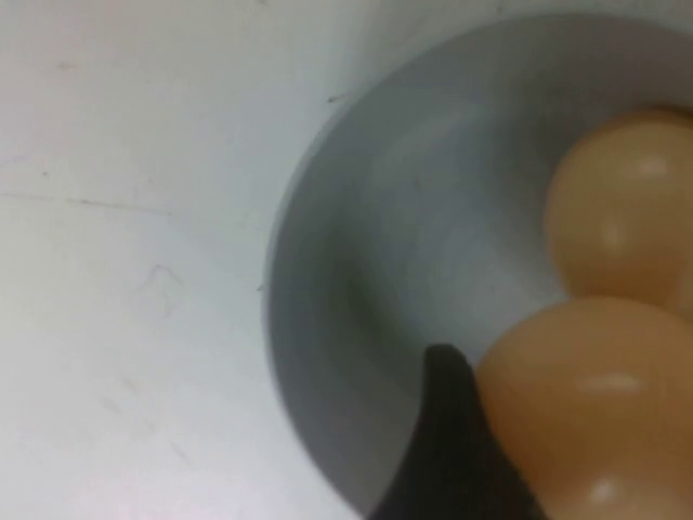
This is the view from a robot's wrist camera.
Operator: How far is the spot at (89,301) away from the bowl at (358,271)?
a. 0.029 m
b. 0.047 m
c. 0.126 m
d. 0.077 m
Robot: d
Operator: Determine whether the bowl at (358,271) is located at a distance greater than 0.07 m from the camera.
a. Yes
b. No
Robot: a
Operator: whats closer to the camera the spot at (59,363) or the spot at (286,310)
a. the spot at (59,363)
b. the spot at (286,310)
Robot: b
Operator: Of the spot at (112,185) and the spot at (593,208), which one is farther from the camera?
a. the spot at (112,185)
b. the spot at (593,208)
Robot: a
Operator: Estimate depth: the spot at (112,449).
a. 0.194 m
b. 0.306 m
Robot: a
